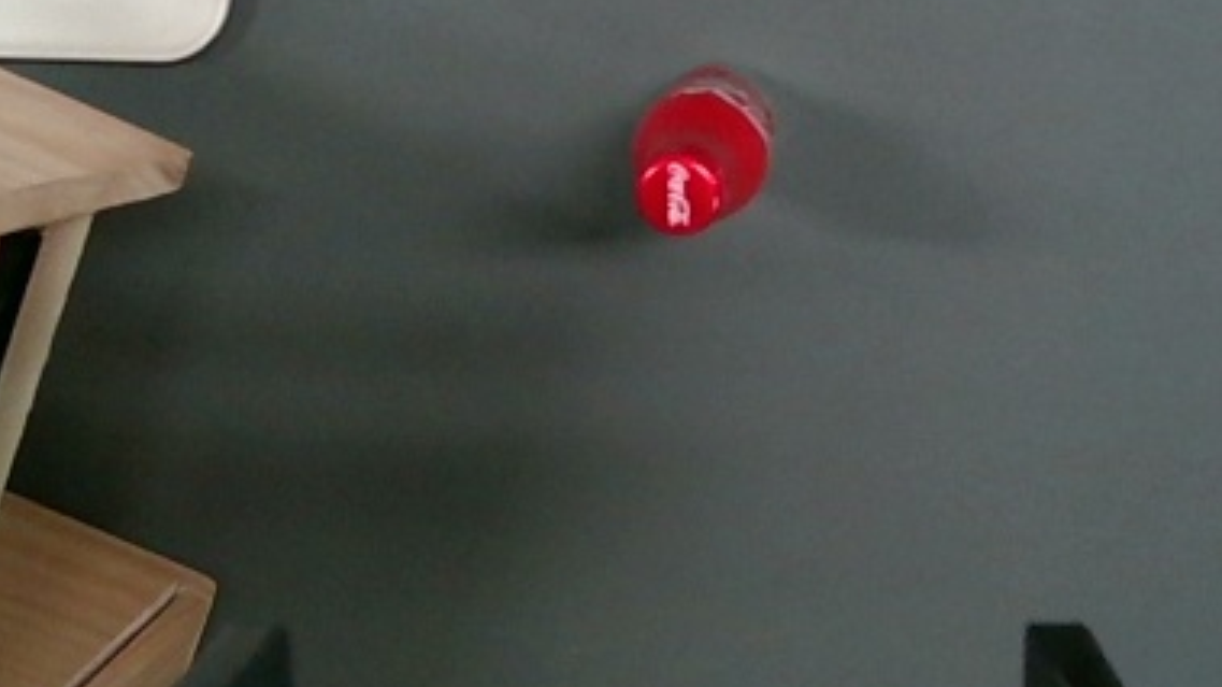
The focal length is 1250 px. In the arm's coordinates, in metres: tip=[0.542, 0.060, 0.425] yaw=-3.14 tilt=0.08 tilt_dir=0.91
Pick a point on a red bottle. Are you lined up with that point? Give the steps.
Red bottle: at (698, 156)
Going straight down, the gripper lands at: (755, 153)
Gap right in the image ≈ -0.013 m
Gap up in the image ≈ 0.025 m
Image right, in the arm's axes = (cos(yaw), sin(yaw)) = (cos(-3.14), sin(-3.14)) = (-1.000, -0.002)
Image up, in the arm's axes = (-sin(yaw), cos(yaw)) = (0.002, -1.000)
Move = gap right × image right + gap up × image up = -0.013 × (-1.000, -0.002) + 0.025 × (0.002, -1.000) = (0.013, -0.025) m
Goal = tip + move = (0.542, 0.060) + (0.013, -0.025) = (0.555, 0.035) m
Distance to move = √(0.013² + (-0.025)²) = 0.028 m
Lined up (within 0.02 m)? 0.028 ≥ 0.02, so no
